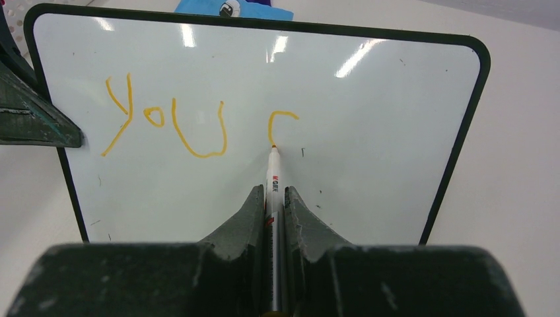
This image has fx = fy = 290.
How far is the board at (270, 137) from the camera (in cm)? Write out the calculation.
Physical size: about 27.5 cm
Opposite edges: (75, 123), (459, 151)
Size in pixels = sqrt((459 - 75)^2 + (151 - 123)^2) = 385 px
Depth = focal length * physical size / size in pixels = 290 * 27.5 / 385 = 20.7 cm
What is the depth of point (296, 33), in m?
0.178
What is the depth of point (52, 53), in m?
0.189
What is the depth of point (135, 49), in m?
0.185
